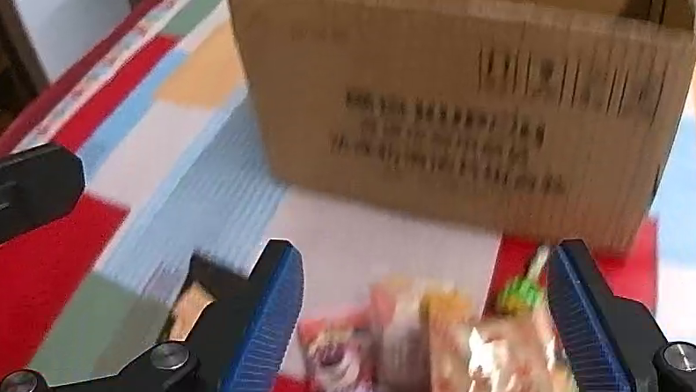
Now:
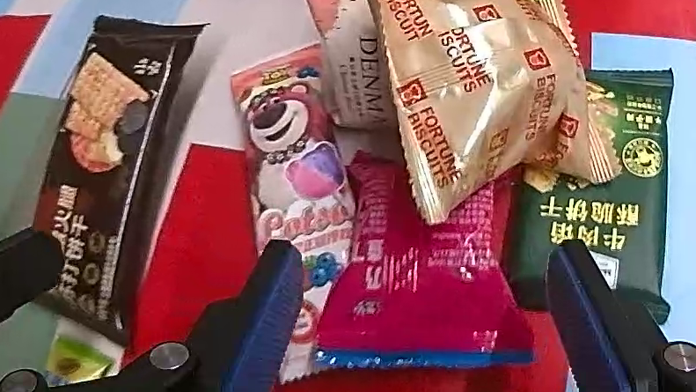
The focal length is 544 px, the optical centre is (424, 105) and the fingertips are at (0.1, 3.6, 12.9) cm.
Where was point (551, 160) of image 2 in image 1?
out of view
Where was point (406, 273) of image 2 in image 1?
out of view
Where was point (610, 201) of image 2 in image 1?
out of view
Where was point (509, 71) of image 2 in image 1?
[503, 382]
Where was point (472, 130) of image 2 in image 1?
out of view
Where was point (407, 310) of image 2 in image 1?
out of view
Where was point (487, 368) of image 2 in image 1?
out of view
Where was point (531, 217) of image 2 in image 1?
out of view
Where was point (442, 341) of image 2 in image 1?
out of view
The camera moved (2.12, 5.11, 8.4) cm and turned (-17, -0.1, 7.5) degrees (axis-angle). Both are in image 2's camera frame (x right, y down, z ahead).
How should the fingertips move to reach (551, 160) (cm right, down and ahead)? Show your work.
Same point in image 1: out of view, so can't triangulate
Depth ≈ 15.5 cm
Right of the camera = (x − centre x) × depth ÷ focal length = (551 − 424) × 15.5 ÷ 544 = 3.6 cm
Down from the camera = (y − centre y) × depth ÷ focal length = (160 − 105) × 15.5 ÷ 544 = 1.6 cm
Offset = (right, down, depth) − fingertips = (3.6, 1.6, 15.5) − (0.1, 3.6, 12.9) = (3.5, -2.0, 2.6) cm
Between the fingers? no
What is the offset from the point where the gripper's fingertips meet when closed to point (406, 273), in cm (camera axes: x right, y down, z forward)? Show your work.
Same point in image 1: out of view, so can't triangulate
Depth ≈ 13.5 cm
Right of the camera = (x − centre x) × depth ÷ focal length = (406 − 424) × 13.5 ÷ 544 = -0.4 cm
Down from the camera = (y − centre y) × depth ÷ focal length = (273 − 105) × 13.5 ÷ 544 = 4.2 cm
Offset = (right, down, depth) − fingertips = (-0.4, 4.2, 13.5) − (0.1, 3.6, 12.9) = (-0.5, 0.6, 0.6) cm
Between the fingers? yes
